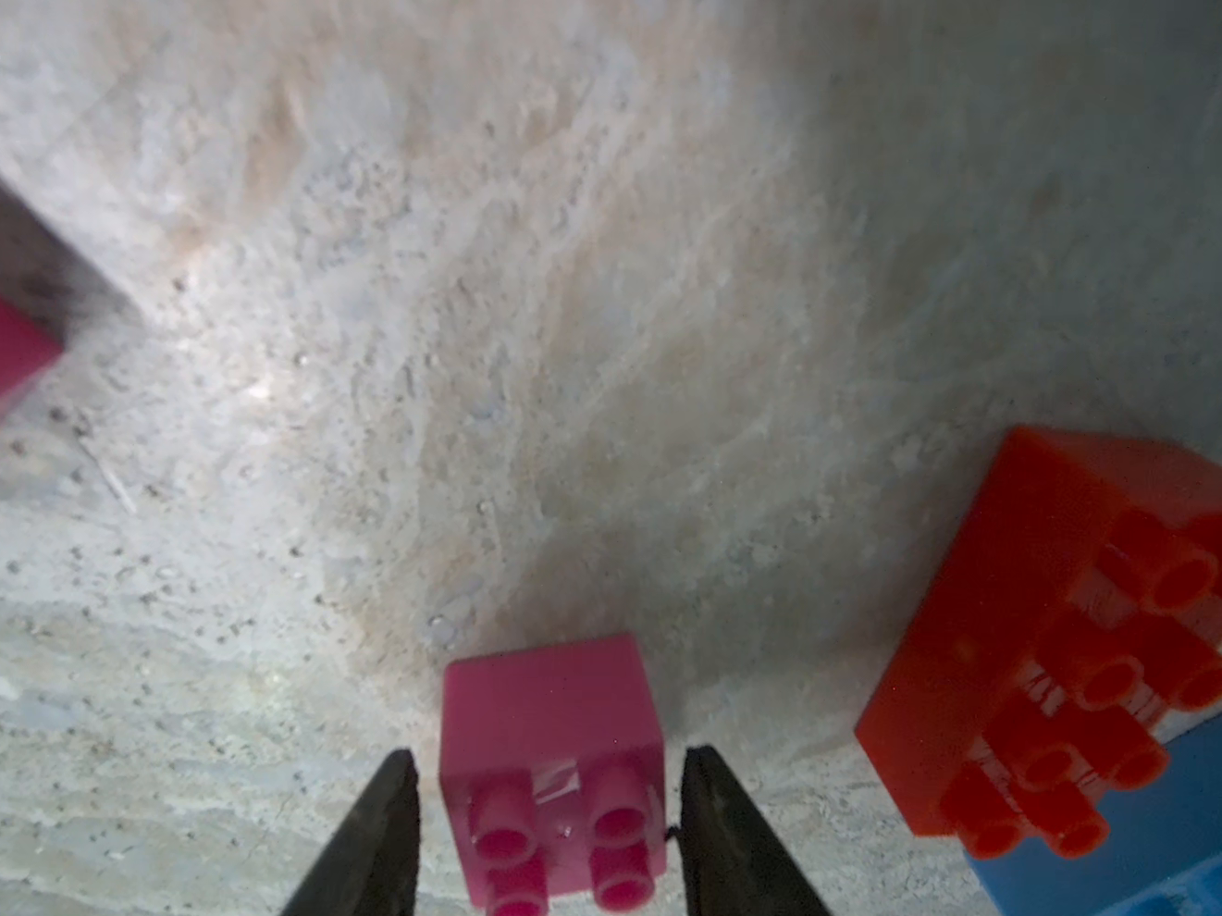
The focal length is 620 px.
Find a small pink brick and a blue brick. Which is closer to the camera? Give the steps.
Small pink brick: pixel (548, 709), depth ~ 8.9 cm
Blue brick: pixel (1219, 839), depth ~ 12.1 cm
Compare the depths: 8.9 < 12.1
Answer: small pink brick
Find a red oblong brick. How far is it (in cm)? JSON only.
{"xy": [1057, 607], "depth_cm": 8.4}
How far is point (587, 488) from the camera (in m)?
0.09
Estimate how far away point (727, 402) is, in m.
0.08
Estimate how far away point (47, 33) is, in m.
0.06
